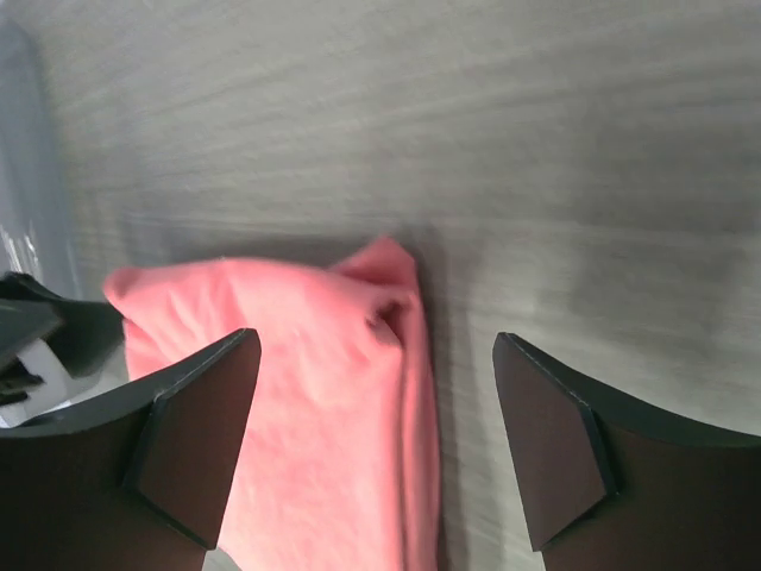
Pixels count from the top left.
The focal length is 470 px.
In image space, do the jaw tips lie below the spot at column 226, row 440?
No.
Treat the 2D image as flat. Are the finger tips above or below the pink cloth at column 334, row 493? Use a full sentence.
The finger tips appear above the pink cloth at column 334, row 493 in the 2D image.
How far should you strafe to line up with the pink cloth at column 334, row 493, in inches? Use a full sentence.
The lateral offset of the pink cloth at column 334, row 493 from the gripper fingertips is 0.8in to the left.
